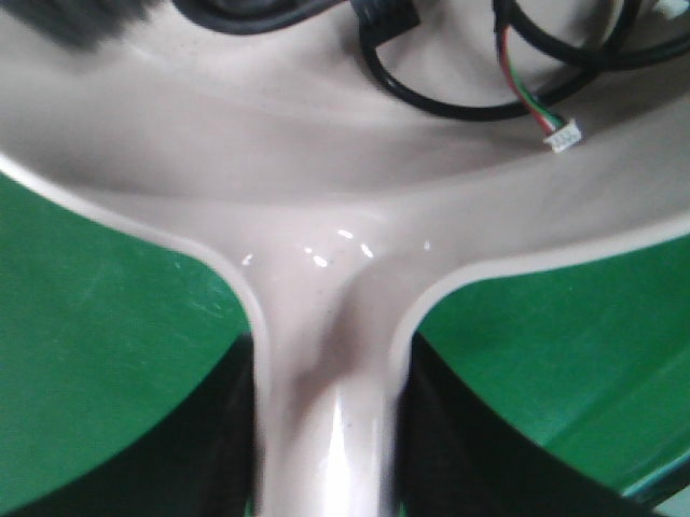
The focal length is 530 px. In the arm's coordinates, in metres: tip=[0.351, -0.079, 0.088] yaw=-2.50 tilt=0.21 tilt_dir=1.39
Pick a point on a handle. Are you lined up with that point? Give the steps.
Handle: at (330, 409)
Where the gripper would land: (331, 366)
Gap right in the picture: about 0.003 m
Gap up in the picture: about 0.012 m (measured in the arm's xy plane; from this camera angle, the point appears below the landing spot)
Picture right, in the arm's axes = (cos(yaw), sin(yaw)) = (cos(-2.50), sin(-2.50)) = (-0.801, -0.598)
Picture up, in the arm's axes = (-sin(yaw), cos(yaw)) = (0.598, -0.801)
Move = gap right * picture right + gap up * picture up = 0.003 * (-0.801, -0.598) + 0.012 * (0.598, -0.801) = (0.005, -0.011) m
New position = tip + move = (0.351, -0.079) + (0.005, -0.011) = (0.356, -0.090) m
Distance to move = sqrt(0.005^2 + (-0.011)^2) = 0.012 m
Lined up (within 0.02 m)? 0.012 < 0.02, so yes
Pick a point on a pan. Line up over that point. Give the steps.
Pan: at (270, 141)
Where the gripper would land: (331, 366)
Gap right in the picture: about -0.022 m
Gap up in the picture: about 0.037 m
Picture right, in the arm's axes = (cos(yaw), sin(yaw)) = (cos(-2.50), sin(-2.50)) = (-0.801, -0.598)
Picture up, in the arm's axes = (-sin(yaw), cos(yaw)) = (0.598, -0.801)
Move = gap right * picture right + gap up * picture up = -0.022 * (-0.801, -0.598) + 0.037 * (0.598, -0.801) = (0.040, -0.016) m
New position = tip + move = (0.351, -0.079) + (0.040, -0.016) = (0.391, -0.095) m
Distance to move = sqrt(0.040^2 + (-0.016)^2) = 0.043 m
Lined up to begin with (within 0.02 m)? 0.043 >= 0.02, so no
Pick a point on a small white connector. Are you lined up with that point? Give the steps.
Small white connector: at (562, 136)
Where the gripper would land: (331, 366)
Gap right in the picture: about 0.046 m
Gap up in the picture: about 0.047 m
Picture right, in the arm's axes = (cos(yaw), sin(yaw)) = (cos(-2.50), sin(-2.50)) = (-0.801, -0.598)
Picture up, in the arm's axes = (-sin(yaw), cos(yaw)) = (0.598, -0.801)
Move = gap right * picture right + gap up * picture up = 0.046 * (-0.801, -0.598) + 0.047 * (0.598, -0.801) = (-0.009, -0.065) m
New position = tip + move = (0.351, -0.079) + (-0.009, -0.065) = (0.342, -0.144) m
Distance to move = sqrt((-0.009)^2 + (-0.065)^2) = 0.066 m
Lined up (within 0.02 m)? 0.066 >= 0.02, so no
